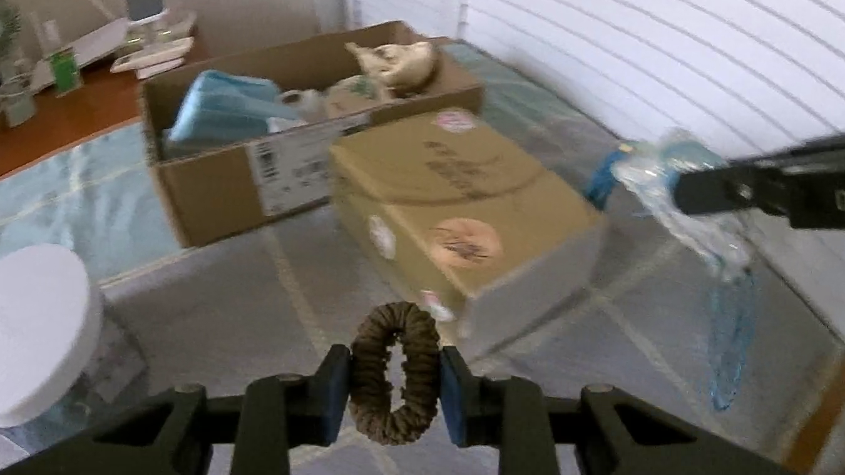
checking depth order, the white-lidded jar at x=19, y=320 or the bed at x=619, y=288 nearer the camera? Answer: The white-lidded jar
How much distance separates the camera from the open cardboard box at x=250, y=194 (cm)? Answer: 27.3cm
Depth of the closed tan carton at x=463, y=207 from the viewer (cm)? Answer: 21.9cm
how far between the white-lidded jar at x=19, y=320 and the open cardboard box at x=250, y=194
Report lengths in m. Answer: 0.155m
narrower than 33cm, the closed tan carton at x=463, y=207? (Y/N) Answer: Y
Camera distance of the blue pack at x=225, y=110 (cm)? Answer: 26.0cm
